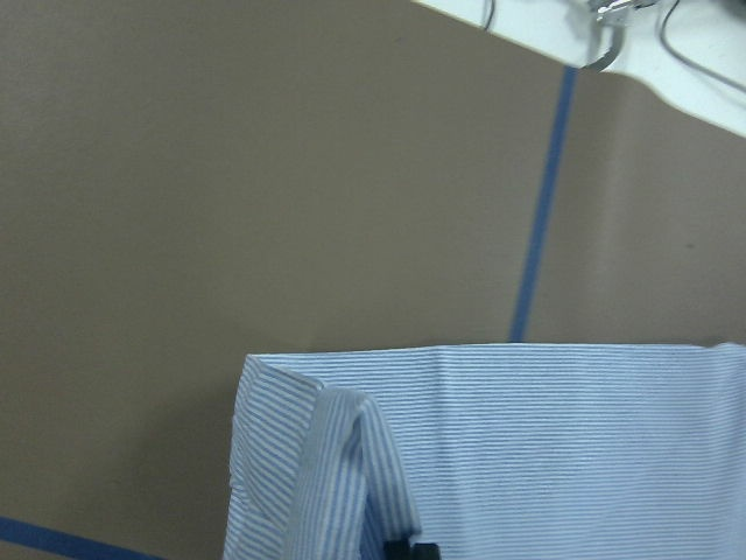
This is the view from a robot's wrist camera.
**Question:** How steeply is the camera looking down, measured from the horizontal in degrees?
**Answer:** 69°

